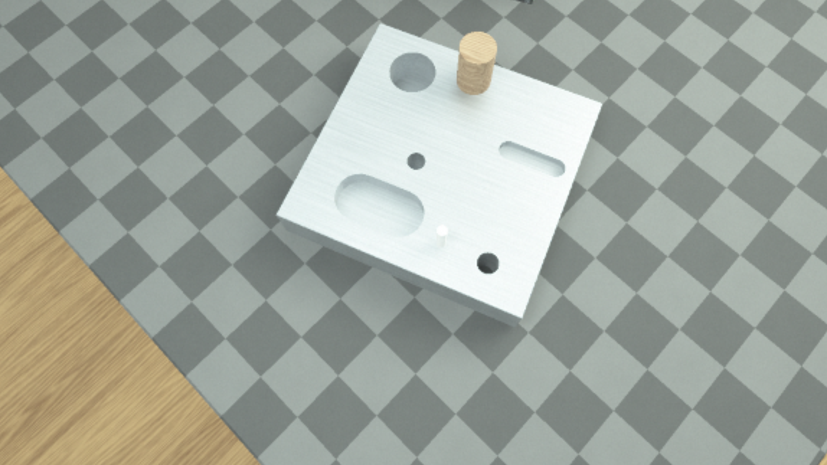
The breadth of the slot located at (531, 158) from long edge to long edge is 14 mm.
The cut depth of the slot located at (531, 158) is 7 mm.
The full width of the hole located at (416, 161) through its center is 13 mm.
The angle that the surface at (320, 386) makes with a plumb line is 90°.
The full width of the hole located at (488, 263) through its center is 15 mm.
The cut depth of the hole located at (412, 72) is 30 mm.
